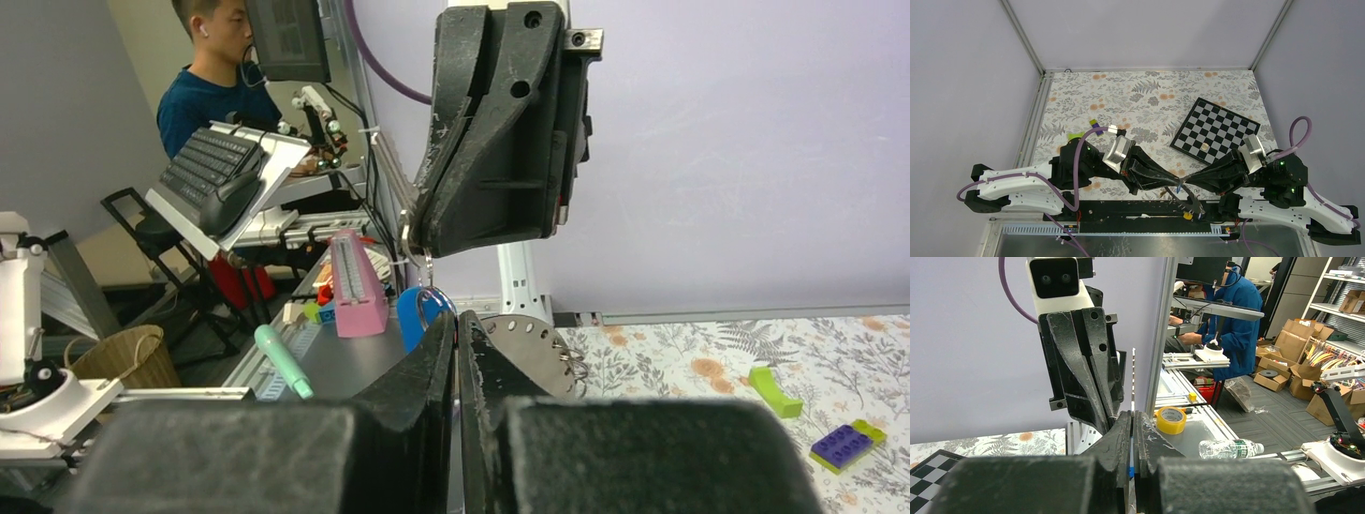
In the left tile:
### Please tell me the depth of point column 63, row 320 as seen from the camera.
It's about 200.8 centimetres away.

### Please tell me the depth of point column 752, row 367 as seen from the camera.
It's about 68.3 centimetres away.

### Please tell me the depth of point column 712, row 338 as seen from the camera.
It's about 77.5 centimetres away.

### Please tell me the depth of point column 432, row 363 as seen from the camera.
It's about 9.6 centimetres away.

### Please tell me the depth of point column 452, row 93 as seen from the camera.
It's about 19.3 centimetres away.

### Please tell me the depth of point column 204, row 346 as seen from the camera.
It's about 242.4 centimetres away.

